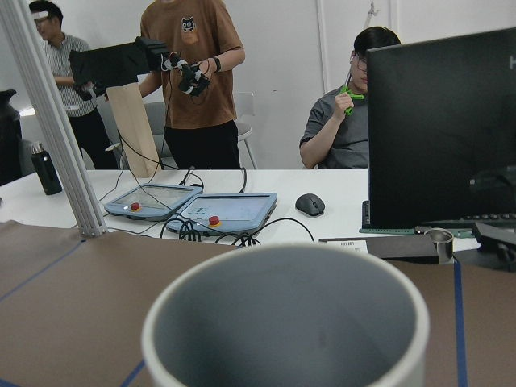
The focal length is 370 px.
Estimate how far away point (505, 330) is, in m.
0.48
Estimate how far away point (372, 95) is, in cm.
59.3
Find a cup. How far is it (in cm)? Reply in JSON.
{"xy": [319, 314], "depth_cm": 15.4}
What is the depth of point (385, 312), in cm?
13.2
